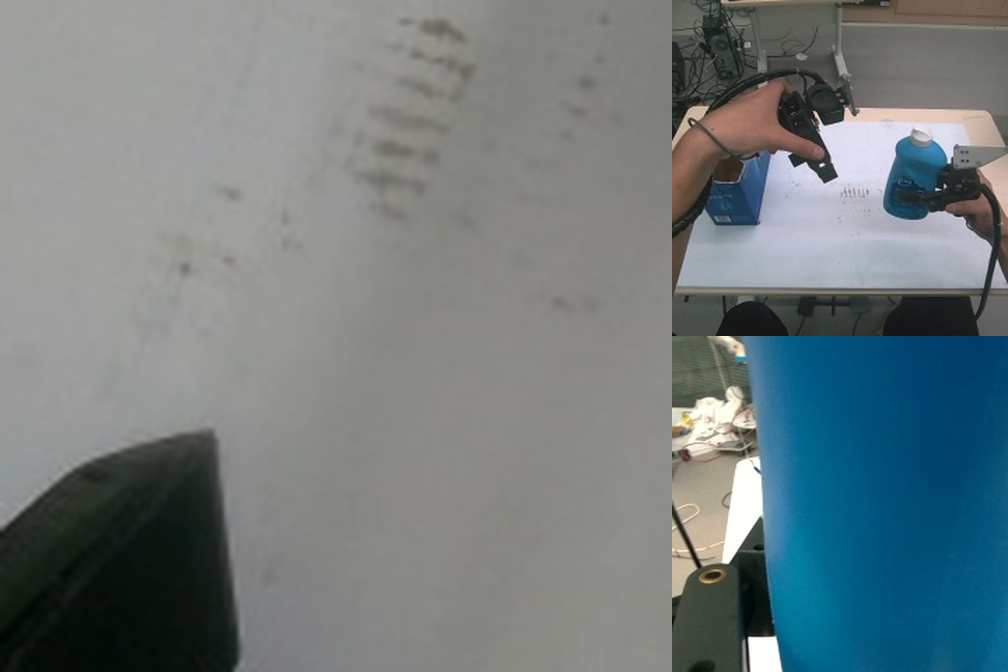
The distance between the lens and pixel (x=645, y=435) is 353 mm.
Pixel (x=372, y=21) lies at a distance from pixel (x=645, y=435) of about 175 mm.
Pixel (x=489, y=129) sits 373 mm from the camera.
The Euclidean distance from pixel (x=440, y=479) to pixel (x=358, y=479) measures 30 mm.
